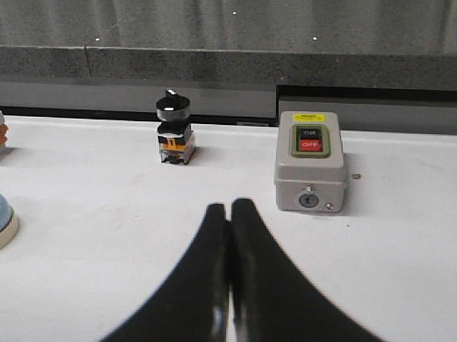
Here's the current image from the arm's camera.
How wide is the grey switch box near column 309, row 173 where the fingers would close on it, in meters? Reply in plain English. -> From the image, the width of the grey switch box near column 309, row 173 is estimated at 0.055 m.
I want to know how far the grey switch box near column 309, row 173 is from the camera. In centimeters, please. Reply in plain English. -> The camera sees the grey switch box near column 309, row 173 at a depth of 37.3 cm.
